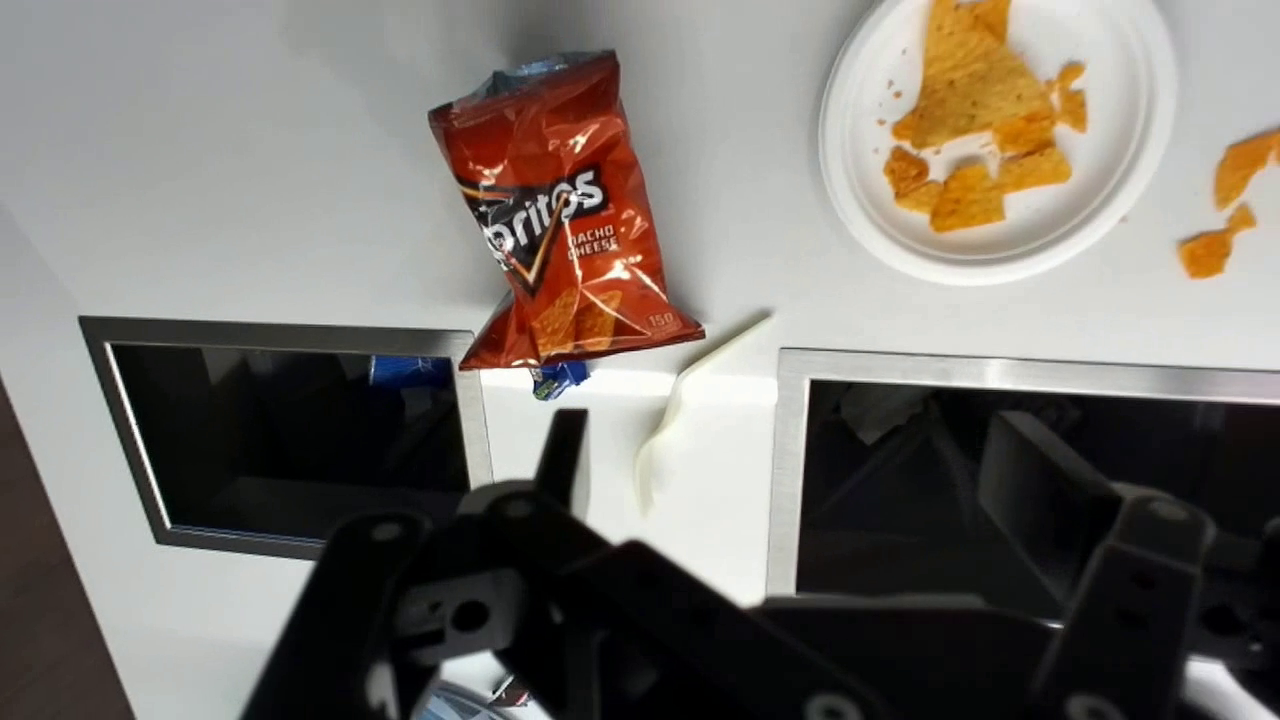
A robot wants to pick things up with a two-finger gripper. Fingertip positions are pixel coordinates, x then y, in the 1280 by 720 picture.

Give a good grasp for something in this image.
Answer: [[626, 421], [686, 447]]

